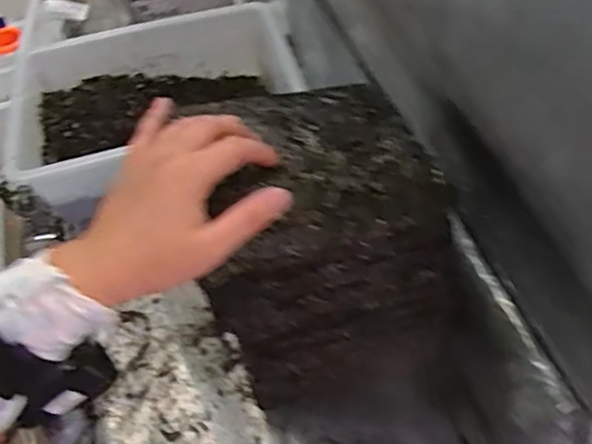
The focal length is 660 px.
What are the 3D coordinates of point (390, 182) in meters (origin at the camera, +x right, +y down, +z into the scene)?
(0.069, -0.029, 0.481)

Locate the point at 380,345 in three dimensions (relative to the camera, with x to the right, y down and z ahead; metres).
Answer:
(0.077, 0.112, 0.598)

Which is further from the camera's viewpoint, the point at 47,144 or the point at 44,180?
the point at 47,144

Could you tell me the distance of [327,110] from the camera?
525 millimetres

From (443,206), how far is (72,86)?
0.687 m

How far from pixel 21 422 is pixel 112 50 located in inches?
23.54

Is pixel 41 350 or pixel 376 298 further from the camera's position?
pixel 376 298

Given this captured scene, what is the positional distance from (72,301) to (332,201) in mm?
188

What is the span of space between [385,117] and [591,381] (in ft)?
0.802

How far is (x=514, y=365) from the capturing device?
0.560 meters

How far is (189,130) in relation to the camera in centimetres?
44.8

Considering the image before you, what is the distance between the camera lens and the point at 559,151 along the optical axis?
329mm

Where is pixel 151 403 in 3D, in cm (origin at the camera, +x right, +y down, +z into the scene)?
(-14.7, 18.5, 67.0)

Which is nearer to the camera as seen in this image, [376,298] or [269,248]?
[269,248]

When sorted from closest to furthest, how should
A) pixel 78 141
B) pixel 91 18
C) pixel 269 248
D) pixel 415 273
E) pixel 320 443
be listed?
pixel 269 248 < pixel 415 273 < pixel 320 443 < pixel 78 141 < pixel 91 18

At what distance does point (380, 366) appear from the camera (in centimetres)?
62.3

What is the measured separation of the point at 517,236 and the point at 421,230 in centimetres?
10.0

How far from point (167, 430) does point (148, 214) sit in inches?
12.45

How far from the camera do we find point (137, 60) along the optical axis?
0.931 meters

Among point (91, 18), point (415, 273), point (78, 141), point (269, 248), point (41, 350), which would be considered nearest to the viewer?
point (41, 350)

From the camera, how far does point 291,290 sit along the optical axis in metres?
0.494

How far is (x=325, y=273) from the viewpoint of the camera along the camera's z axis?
0.492 meters

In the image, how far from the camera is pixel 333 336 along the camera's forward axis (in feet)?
1.880
